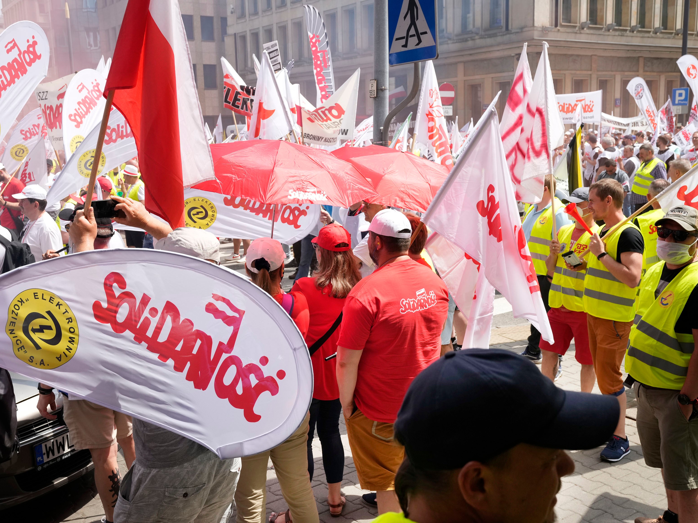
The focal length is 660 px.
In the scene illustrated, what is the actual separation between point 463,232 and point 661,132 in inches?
799

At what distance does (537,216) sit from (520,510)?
17.6 ft

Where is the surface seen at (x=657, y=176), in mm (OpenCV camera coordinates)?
(5291, -1463, 11270)

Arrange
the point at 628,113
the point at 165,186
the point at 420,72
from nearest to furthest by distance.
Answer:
the point at 165,186, the point at 420,72, the point at 628,113

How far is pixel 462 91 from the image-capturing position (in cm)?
4039

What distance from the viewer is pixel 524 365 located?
1305 millimetres

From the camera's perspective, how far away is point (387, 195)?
18.0ft

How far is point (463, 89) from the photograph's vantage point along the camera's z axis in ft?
132

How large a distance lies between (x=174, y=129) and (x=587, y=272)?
3.22m

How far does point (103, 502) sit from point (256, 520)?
1.04 m

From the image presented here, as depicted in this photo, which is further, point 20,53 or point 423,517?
point 20,53

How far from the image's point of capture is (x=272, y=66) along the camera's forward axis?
10091mm

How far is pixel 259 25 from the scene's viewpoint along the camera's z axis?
5589 centimetres

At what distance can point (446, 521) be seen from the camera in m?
1.26

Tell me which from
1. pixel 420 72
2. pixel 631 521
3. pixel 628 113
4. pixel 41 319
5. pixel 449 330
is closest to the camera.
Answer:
pixel 41 319

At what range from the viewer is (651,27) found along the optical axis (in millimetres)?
41262

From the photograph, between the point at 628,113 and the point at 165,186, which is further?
the point at 628,113

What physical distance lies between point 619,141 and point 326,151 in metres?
22.1

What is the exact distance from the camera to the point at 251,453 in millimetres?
2279

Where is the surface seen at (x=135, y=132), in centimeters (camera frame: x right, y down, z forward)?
(-103, -62, 316)

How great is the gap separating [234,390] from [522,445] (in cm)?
129

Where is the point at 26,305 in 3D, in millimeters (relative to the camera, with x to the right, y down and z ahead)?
(-1107, 150, 2253)

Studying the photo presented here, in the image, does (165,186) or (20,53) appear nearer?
(165,186)
